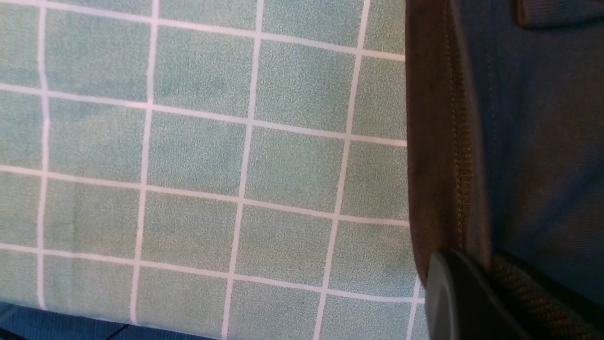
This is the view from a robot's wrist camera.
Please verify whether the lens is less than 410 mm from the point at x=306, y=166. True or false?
True
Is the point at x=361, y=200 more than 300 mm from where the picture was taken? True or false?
False
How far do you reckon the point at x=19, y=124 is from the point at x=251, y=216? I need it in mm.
119
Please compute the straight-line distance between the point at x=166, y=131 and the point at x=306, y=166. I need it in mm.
70
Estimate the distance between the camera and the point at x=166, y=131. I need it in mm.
206
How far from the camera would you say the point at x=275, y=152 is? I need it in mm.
208
